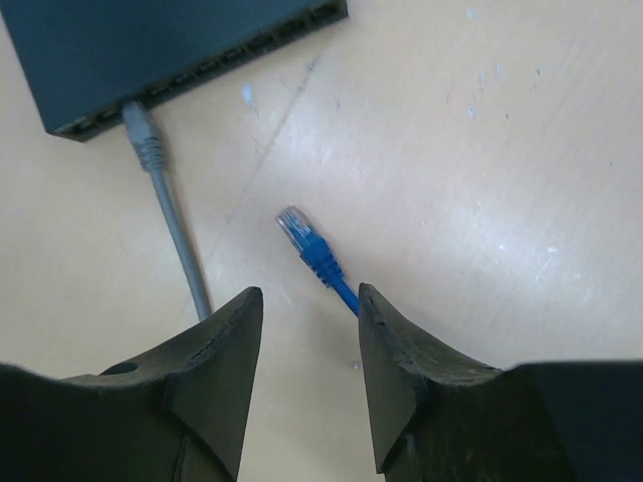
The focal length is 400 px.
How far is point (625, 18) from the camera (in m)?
0.181
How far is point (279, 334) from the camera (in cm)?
20.7
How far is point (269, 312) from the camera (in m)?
0.208
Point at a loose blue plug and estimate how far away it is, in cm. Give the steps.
Location: (301, 235)
Opposite edges: (311, 268), (333, 254)
Apparent size = √((333 - 311)² + (268 - 254)²) = 26 px
True size ≈ 1.3 cm
Distance = focal length · true size / apparent size = 400 · 1.3 / 26 = 20.0 cm
